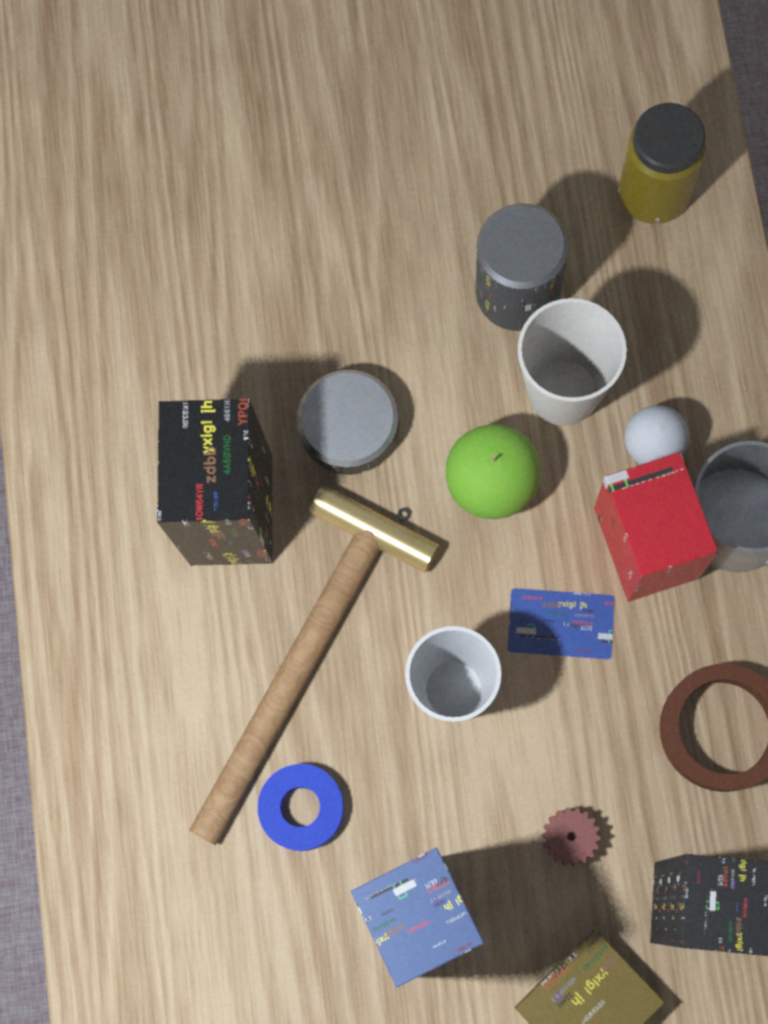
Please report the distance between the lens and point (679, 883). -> 3.9 ft from the camera.
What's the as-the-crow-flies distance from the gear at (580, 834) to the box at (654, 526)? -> I'd say 0.8 ft.
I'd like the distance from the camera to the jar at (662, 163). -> The depth is 4.5 ft.
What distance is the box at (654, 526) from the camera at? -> Maybe 4.3 ft.
